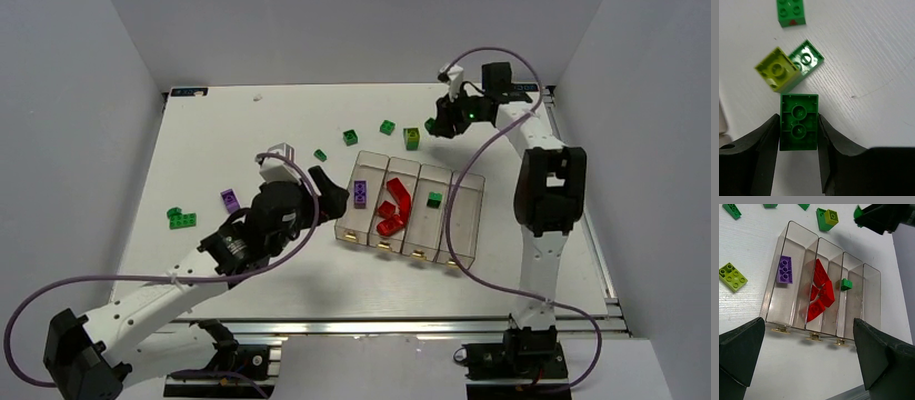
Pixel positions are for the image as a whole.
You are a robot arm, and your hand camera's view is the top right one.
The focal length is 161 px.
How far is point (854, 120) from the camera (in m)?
0.194
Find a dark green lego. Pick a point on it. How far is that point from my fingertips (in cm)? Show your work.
Where the fingertips would meet: pixel (798, 118), depth ≈ 14.9 cm
Dark green lego: pixel (799, 121), depth ≈ 12.7 cm
Ahead = object depth - fingertip depth = 12.7 - 14.9 = -2.2 cm
Right of the fingertips ≈ 0.1 cm
Down from the fingertips ≈ 0.0 cm
Straight-line distance = √(ahead² + right² + down²) = √((-2.2)² + 0.1² + 0.0²) = 2.2 cm
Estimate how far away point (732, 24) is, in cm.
21.3
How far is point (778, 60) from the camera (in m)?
0.157
